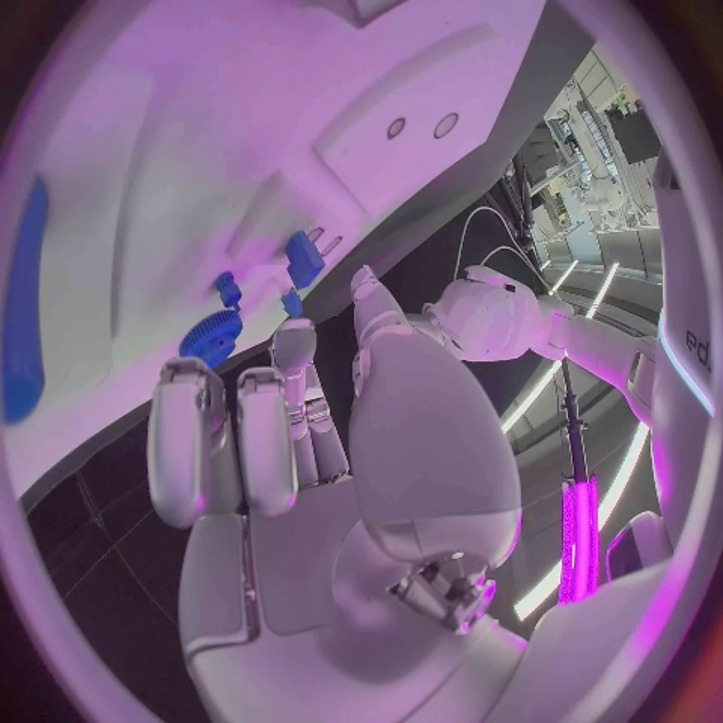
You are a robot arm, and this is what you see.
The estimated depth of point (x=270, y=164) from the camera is 3 in.
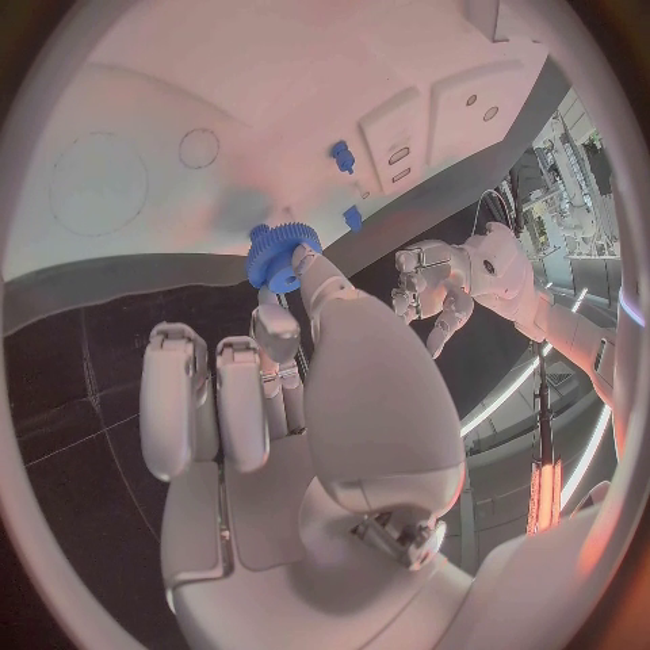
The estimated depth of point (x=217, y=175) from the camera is 4 in.
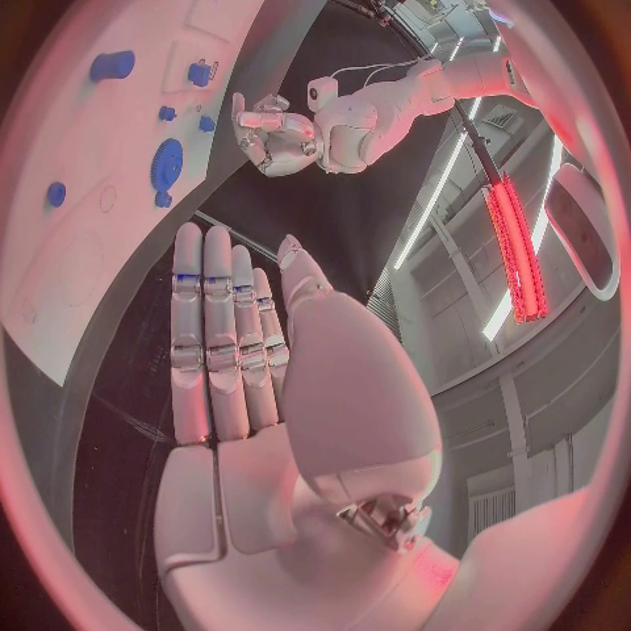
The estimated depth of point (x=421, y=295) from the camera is 95 in.
